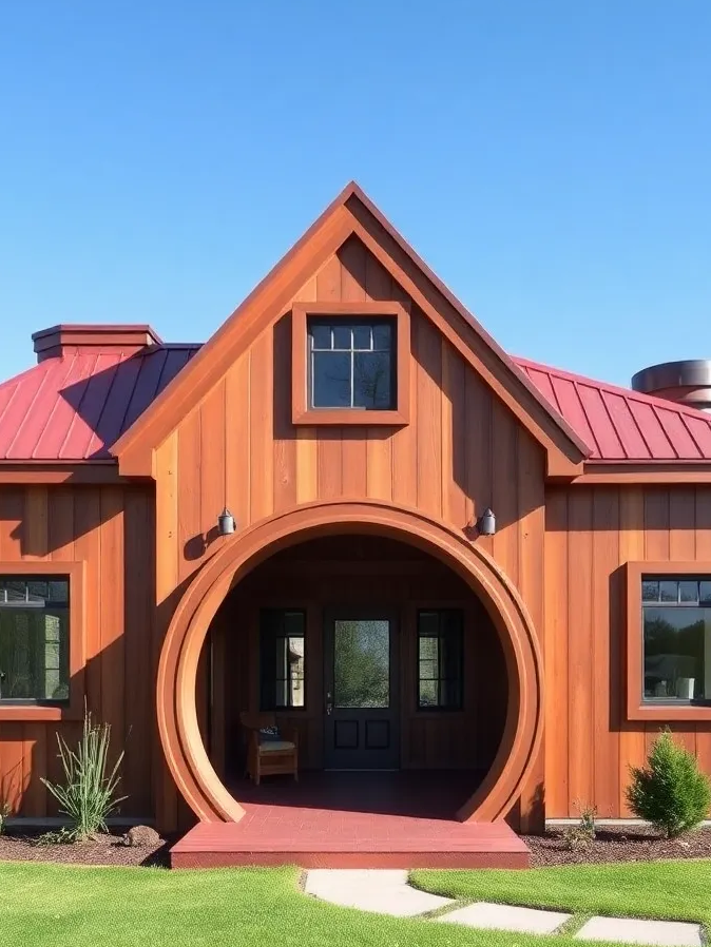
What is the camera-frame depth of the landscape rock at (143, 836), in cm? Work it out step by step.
Edges: (124, 836), (161, 836)
Actual span across the view ~ 33.1 cm
Apparent span = 161 - 124 = 37 px
Focal length ~ 920 px
Depth = focal length * actual span / apparent span = 920 * 33.1 / 37 = 823.0 cm
